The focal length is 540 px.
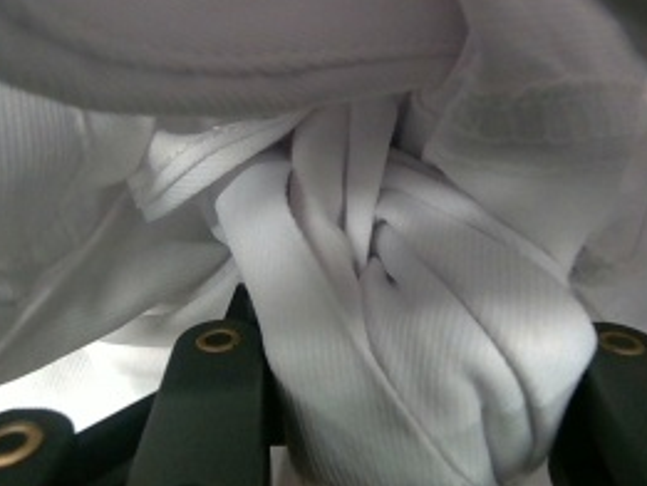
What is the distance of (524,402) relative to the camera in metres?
0.07

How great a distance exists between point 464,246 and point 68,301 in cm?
6.4

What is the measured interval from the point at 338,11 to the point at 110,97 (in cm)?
3.2

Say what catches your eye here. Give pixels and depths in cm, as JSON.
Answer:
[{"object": "shirt", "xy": [405, 306], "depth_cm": 7.2}]

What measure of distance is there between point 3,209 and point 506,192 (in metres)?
0.07

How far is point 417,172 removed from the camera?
82 millimetres

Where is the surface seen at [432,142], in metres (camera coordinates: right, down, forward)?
(0.016, -0.015, 0.078)

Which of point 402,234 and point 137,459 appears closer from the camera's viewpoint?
point 137,459

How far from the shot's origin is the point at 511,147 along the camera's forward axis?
0.242ft

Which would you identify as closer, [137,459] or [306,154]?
[137,459]

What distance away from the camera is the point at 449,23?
0.235 feet

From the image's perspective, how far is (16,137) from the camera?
7.0 centimetres

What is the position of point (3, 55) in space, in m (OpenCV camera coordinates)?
(-0.037, -0.022, 0.062)

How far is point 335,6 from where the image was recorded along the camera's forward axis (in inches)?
2.73

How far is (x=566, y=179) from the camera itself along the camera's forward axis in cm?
7.5

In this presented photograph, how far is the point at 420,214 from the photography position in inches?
3.07
